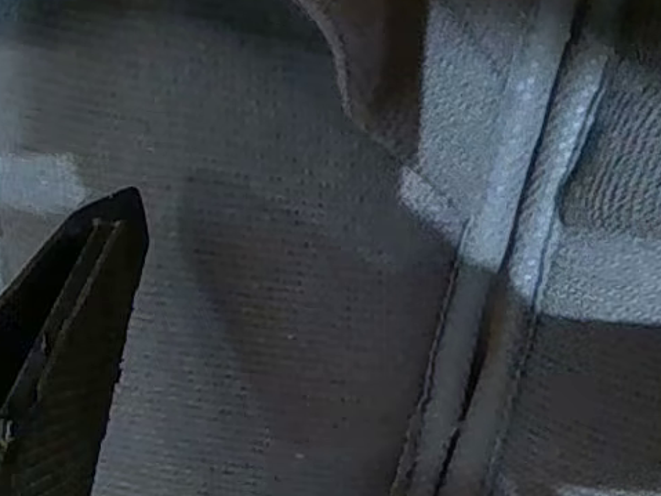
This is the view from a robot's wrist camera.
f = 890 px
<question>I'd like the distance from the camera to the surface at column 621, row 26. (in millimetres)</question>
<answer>Roughly 107 millimetres</answer>
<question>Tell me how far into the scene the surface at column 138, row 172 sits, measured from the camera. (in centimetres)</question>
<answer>Roughly 13.6 centimetres</answer>
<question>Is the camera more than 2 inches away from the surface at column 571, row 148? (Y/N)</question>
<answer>Y</answer>
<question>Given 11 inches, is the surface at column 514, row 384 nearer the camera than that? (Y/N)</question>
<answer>Y</answer>
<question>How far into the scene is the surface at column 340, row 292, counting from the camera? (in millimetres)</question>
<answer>Roughly 136 millimetres</answer>
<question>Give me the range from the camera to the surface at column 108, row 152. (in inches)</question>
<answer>Roughly 5.4 inches</answer>
